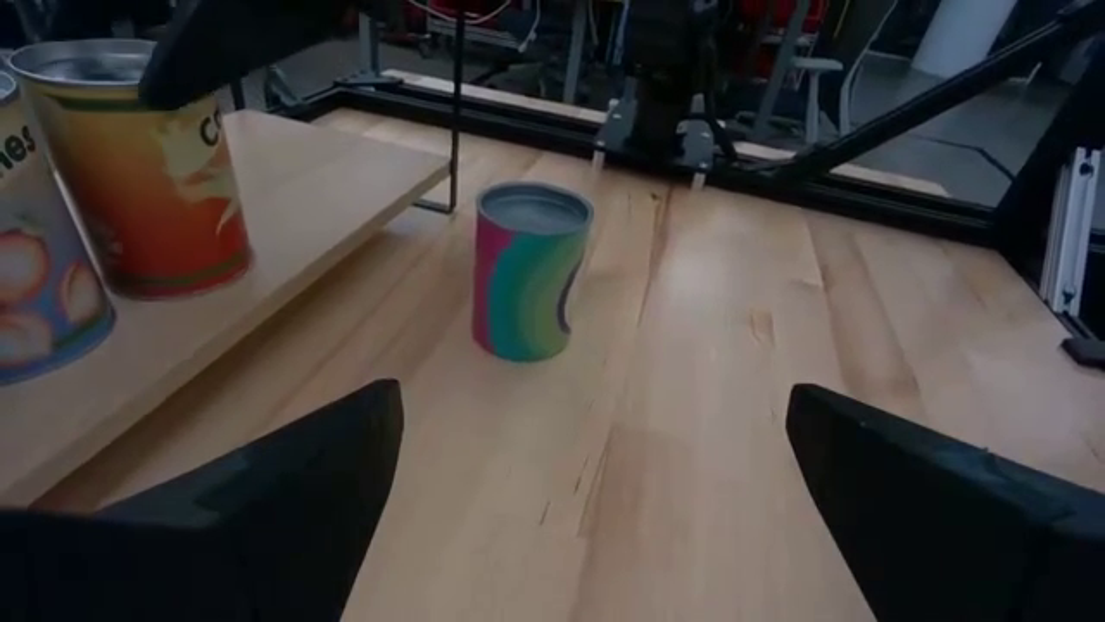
In reality, the can at 140,156 is 64 millimeters wide.
The z-distance from the camera to the can at 140,156 is 218 millimeters.
